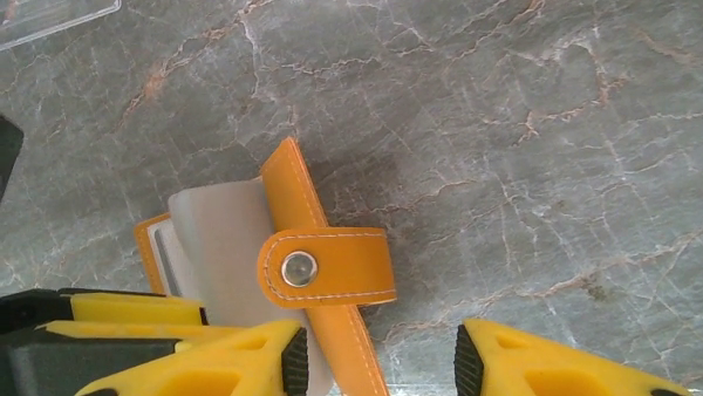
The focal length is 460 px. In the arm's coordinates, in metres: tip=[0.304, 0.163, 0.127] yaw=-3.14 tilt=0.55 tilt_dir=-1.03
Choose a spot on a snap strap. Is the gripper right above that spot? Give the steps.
Snap strap: pixel (328, 268)
Spot straight below the gripper: (457, 249)
Gap right in the picture ≈ -0.030 m
Gap up in the picture ≈ 0.004 m
Picture right, in the arm's axes = (cos(yaw), sin(yaw)) = (cos(-3.14), sin(-3.14)) = (-1.000, -0.002)
Picture up, in the arm's axes = (-sin(yaw), cos(yaw)) = (0.002, -1.000)
Move = gap right · picture right + gap up · picture up = -0.030 · (-1.000, -0.002) + 0.004 · (0.002, -1.000) = (0.030, -0.004) m
Goal = tip + move = (0.304, 0.163) + (0.030, -0.004) = (0.334, 0.159) m
Length of the move = √(0.030² + (-0.004)²) = 0.030 m
Lined up (within 0.02 m)? 0.030 ≥ 0.02, so no
